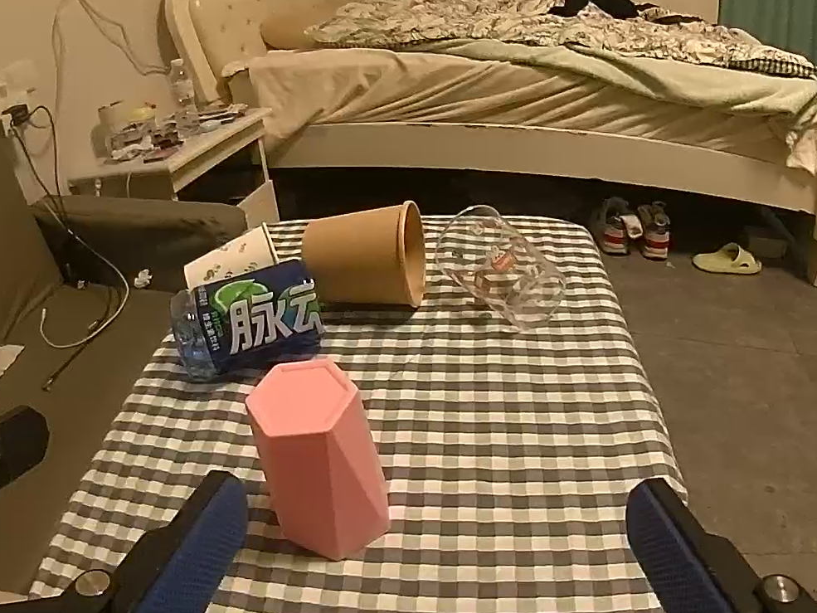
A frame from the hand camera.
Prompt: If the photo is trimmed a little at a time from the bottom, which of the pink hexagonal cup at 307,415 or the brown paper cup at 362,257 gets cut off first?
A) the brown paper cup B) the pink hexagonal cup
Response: B

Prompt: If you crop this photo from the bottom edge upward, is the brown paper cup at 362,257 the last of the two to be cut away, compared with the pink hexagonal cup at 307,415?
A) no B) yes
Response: B

